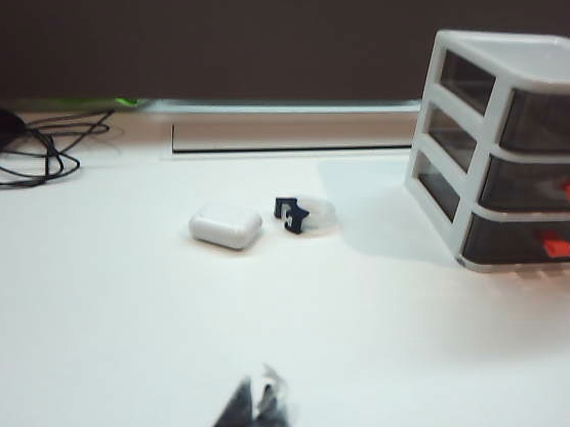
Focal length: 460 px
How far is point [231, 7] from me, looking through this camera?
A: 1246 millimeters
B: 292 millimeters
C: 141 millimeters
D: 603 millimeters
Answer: D
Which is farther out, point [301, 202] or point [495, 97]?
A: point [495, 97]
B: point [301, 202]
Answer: B
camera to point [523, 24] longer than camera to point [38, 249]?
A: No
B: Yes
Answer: B
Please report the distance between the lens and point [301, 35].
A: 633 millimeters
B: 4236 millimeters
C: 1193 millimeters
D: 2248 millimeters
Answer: A
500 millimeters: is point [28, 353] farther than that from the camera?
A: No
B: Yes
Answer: A
